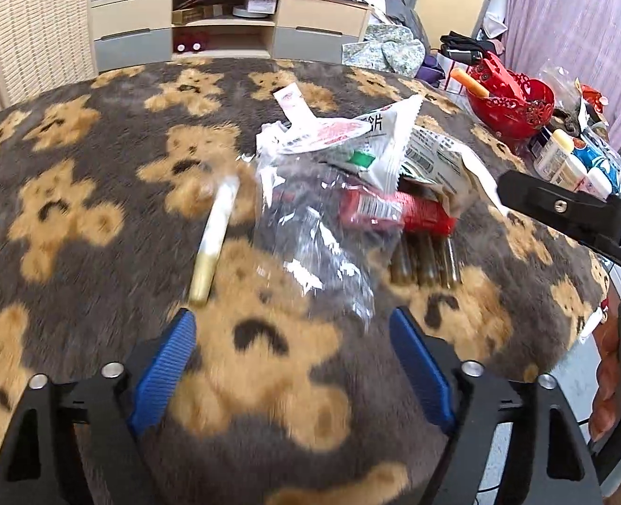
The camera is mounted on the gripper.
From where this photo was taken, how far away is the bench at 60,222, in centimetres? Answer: It's roughly 16.0cm from the lens.
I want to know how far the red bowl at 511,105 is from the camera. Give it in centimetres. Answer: Approximately 39.1cm.
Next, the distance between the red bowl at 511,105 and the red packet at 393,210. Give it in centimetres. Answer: 44.0cm or so.
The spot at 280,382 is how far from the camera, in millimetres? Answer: Around 145mm.
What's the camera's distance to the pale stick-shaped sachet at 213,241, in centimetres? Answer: The pale stick-shaped sachet at 213,241 sits about 17.7cm away.
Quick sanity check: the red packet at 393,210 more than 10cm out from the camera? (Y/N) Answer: Y
